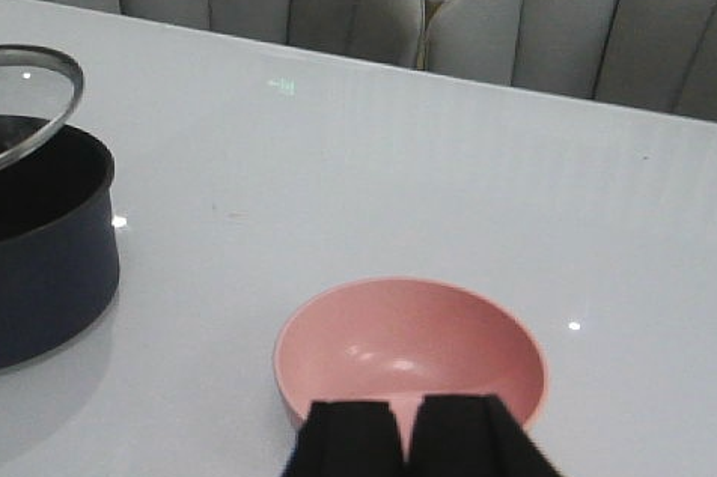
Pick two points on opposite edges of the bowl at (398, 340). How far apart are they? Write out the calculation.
True size ~ 13.3 cm
Opposite edges: (278, 381), (532, 337)
Size in the image = sqrt((532 - 278)**2 + (381 - 337)**2) = 258 px
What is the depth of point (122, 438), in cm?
38.6
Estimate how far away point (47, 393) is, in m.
0.408
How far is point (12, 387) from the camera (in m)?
0.410
